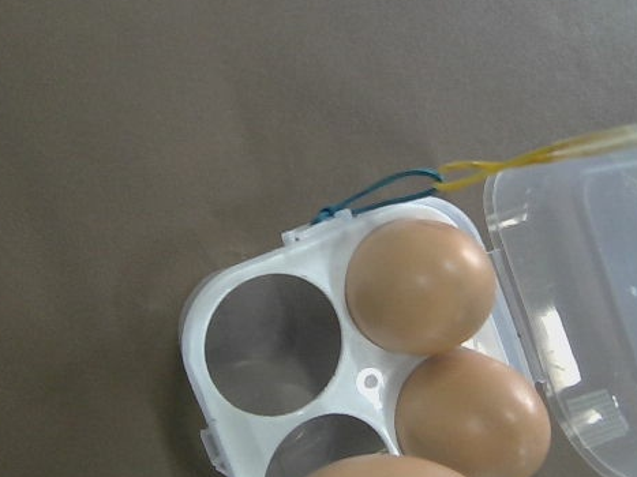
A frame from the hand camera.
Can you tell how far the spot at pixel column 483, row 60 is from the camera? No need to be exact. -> 25 centimetres
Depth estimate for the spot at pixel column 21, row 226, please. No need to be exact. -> 20 centimetres
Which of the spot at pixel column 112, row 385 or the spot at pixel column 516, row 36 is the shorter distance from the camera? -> The spot at pixel column 112, row 385
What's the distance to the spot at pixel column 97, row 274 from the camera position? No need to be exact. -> 20 centimetres
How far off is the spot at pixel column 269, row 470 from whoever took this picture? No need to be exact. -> 19 centimetres
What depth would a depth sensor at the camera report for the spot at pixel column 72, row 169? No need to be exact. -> 20 centimetres
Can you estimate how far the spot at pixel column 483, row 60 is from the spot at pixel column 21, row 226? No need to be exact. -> 18 centimetres
